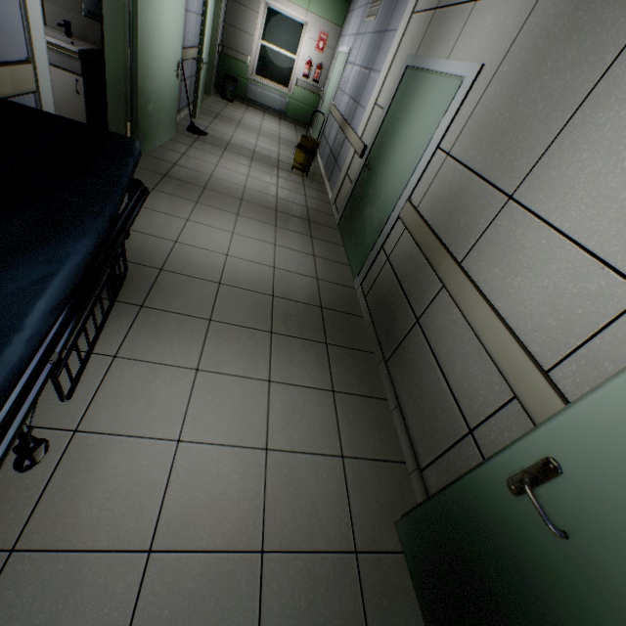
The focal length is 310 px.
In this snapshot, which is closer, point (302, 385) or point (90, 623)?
point (90, 623)

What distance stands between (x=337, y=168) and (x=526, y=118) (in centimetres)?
420

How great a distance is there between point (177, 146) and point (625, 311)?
5.76m

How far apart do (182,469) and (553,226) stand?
88.4 inches

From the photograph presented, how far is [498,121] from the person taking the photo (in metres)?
2.05

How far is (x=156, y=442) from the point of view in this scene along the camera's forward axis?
1.70 metres

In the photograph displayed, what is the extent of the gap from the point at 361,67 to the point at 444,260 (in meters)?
5.38

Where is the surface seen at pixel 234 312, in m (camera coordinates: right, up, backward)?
(-0.67, 0.00, -2.65)

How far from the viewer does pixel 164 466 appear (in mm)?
1628

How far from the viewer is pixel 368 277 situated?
344 cm

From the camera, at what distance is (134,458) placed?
161cm

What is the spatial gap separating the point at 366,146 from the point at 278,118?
6.71 m

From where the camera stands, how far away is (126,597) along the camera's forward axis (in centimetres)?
124

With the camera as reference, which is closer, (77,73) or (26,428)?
(26,428)

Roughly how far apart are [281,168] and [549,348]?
5742 millimetres

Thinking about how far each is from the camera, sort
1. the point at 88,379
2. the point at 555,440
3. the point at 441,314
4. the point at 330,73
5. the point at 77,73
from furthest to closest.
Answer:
1. the point at 330,73
2. the point at 77,73
3. the point at 441,314
4. the point at 88,379
5. the point at 555,440

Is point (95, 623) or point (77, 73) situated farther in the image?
point (77, 73)

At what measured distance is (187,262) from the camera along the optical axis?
2928 millimetres

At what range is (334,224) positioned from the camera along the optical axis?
4891 mm

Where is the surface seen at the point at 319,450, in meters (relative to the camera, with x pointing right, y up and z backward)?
(0.04, -0.88, -2.00)

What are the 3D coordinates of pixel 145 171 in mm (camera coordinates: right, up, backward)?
(-2136, 1800, -3986)

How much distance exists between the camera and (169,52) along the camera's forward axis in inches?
164

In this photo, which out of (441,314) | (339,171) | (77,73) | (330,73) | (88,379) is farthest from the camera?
(330,73)
